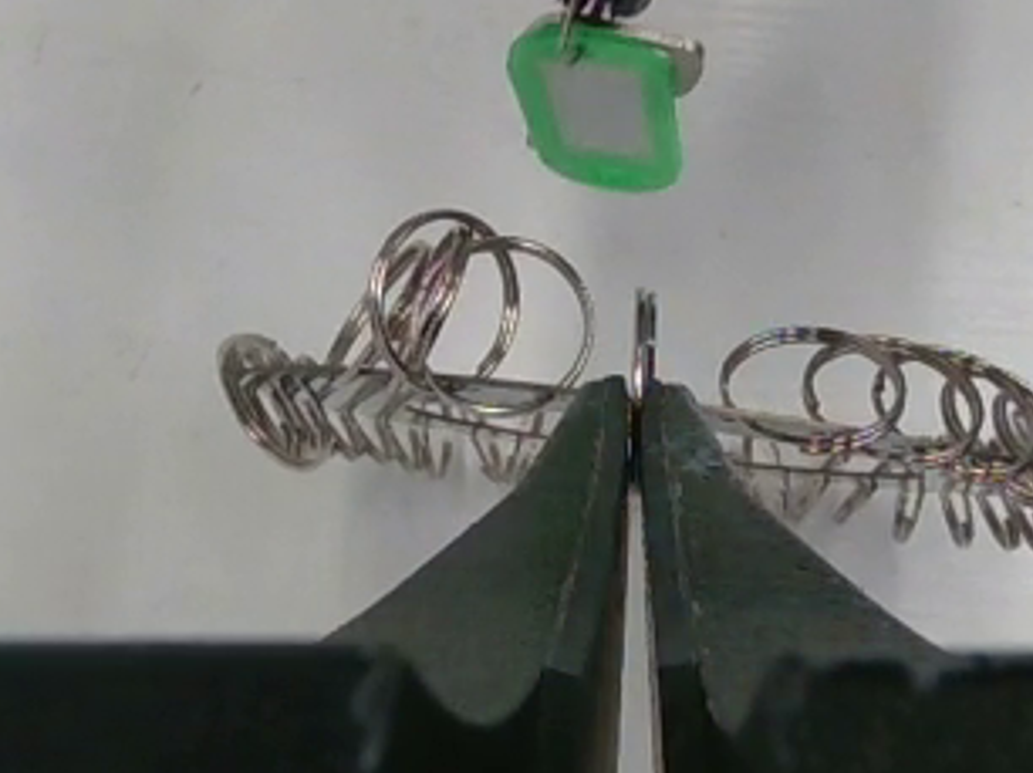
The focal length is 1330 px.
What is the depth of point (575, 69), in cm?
17.2
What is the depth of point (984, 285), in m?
0.305
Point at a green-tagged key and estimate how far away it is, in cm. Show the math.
Pixel: (592, 109)
Edge pixels: (515, 90), (678, 120)
Size in the image = √((678 − 515)² + (120 − 90)²) = 166 px
Real size ≈ 2.2 cm
Depth = focal length × real size ÷ size in the image = 1330 × 2.2 ÷ 166 = 17.6 cm
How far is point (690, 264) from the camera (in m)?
0.310
